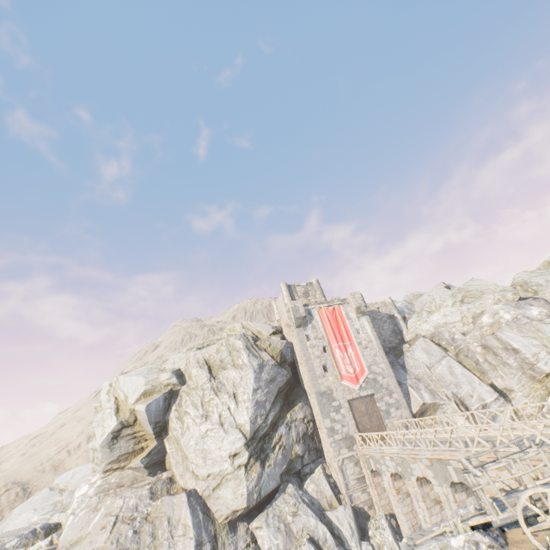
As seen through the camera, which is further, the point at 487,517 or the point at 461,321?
the point at 461,321

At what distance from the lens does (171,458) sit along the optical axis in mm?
23359

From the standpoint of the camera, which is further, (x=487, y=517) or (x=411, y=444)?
(x=411, y=444)

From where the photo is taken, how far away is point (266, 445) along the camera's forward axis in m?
23.2

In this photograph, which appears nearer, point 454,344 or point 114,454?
point 114,454

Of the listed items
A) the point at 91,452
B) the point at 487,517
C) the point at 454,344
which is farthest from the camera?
the point at 454,344

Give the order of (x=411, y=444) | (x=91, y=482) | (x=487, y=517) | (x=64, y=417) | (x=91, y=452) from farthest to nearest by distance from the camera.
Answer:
(x=64, y=417) > (x=91, y=452) > (x=91, y=482) > (x=411, y=444) > (x=487, y=517)

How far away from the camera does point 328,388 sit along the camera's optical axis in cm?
2653

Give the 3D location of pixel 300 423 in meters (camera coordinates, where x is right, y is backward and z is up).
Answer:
(2.35, -25.53, -13.76)

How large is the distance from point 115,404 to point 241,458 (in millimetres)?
14115

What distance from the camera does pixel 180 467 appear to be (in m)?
22.8

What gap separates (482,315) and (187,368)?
32.6 m

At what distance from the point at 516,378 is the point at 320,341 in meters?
18.4

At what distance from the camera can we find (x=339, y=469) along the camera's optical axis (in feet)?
75.5

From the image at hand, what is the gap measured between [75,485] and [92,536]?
12.6 meters

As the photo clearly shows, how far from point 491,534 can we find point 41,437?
2818 inches

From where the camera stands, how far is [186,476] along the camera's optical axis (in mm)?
22234

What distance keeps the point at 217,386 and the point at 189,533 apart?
395 inches

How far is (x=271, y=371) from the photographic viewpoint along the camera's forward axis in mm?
26969

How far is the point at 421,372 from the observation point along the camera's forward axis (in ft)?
98.5

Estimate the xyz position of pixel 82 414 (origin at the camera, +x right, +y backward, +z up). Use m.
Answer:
(-40.49, -57.72, -29.31)

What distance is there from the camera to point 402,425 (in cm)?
2612

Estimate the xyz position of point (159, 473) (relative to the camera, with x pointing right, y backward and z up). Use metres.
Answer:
(-9.81, -23.34, -16.81)
